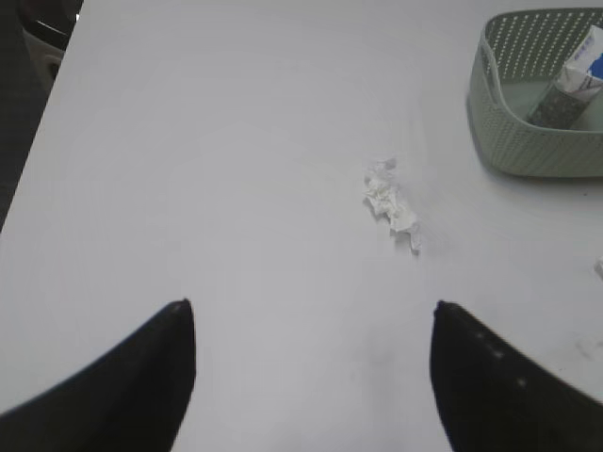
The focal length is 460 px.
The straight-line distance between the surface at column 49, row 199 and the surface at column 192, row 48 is 24.2 cm.
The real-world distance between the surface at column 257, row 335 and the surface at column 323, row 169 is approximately 18.3 cm.
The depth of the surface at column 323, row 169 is 48.3 cm.
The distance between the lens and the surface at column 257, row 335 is 40.2 cm.
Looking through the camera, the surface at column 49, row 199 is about 46.8 cm away.
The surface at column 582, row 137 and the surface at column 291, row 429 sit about 34.0 cm from each other.
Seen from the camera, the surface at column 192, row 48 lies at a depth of 56.6 cm.
